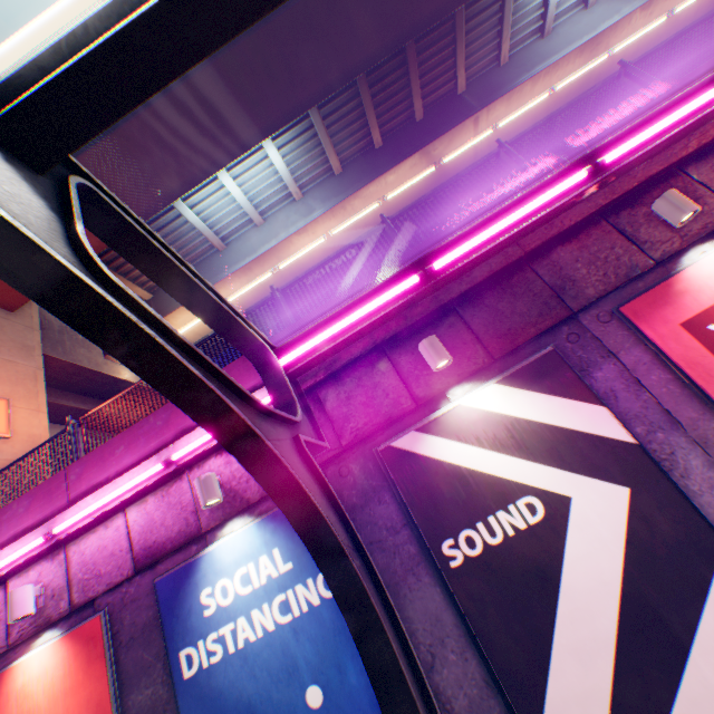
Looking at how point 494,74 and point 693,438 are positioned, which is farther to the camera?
point 494,74

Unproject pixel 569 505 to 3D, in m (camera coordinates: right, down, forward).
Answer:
(2.36, 1.65, 3.96)

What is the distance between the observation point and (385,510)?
461 centimetres

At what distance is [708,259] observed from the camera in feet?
14.4

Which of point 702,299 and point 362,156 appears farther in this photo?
point 362,156

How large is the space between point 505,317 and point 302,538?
3.81 meters

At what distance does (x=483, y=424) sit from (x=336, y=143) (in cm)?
1213

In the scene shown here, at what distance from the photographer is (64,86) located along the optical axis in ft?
6.54

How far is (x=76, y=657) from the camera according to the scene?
498 cm

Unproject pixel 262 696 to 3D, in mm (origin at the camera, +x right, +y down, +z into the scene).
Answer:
(-1103, 3974, 4176)

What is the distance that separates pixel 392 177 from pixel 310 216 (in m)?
3.32

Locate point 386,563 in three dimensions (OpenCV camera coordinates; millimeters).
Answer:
(365, 2552, 4402)

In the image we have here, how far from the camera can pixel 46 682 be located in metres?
4.98

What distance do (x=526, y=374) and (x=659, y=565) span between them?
228cm

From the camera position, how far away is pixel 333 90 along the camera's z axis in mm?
9805

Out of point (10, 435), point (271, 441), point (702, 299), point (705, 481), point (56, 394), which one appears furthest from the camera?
point (56, 394)

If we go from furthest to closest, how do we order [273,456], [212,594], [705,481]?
[212,594] → [705,481] → [273,456]

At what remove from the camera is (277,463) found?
2.97 metres

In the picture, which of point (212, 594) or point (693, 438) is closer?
point (693, 438)

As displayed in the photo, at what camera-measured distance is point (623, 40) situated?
1291 centimetres

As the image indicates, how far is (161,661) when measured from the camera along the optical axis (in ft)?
15.7

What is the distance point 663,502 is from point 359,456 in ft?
11.1

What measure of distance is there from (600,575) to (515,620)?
3.27 feet
